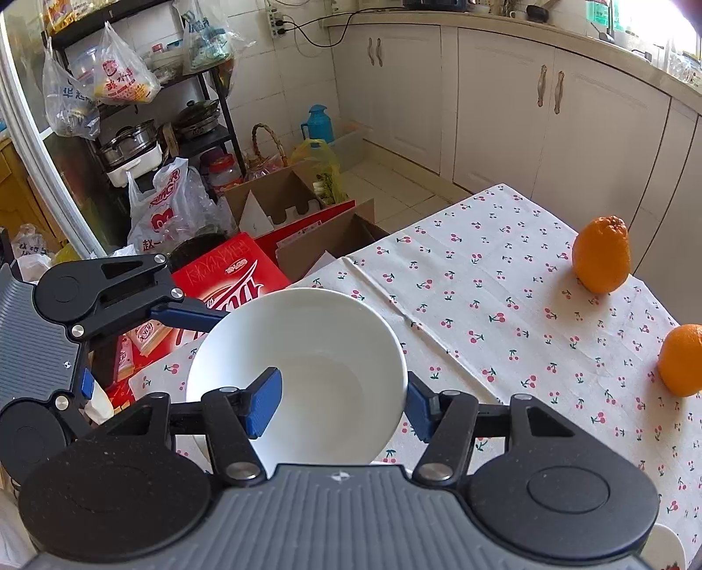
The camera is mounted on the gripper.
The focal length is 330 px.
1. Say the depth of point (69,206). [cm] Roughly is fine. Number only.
64
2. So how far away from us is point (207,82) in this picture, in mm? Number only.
1190
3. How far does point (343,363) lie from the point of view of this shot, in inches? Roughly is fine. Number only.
6
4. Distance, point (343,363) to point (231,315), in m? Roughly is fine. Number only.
0.06
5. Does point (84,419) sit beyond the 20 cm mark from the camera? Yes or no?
no
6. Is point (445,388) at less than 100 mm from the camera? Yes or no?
no
